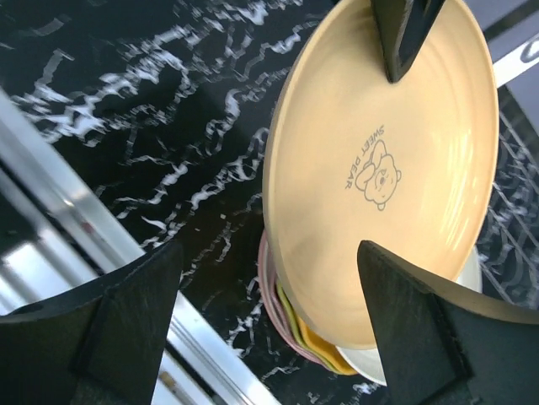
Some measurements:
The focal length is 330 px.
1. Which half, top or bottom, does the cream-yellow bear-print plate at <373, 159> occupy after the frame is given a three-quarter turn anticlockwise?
Bottom.
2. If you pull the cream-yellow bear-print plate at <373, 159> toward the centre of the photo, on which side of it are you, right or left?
Left.
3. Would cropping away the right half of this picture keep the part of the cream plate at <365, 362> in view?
No.
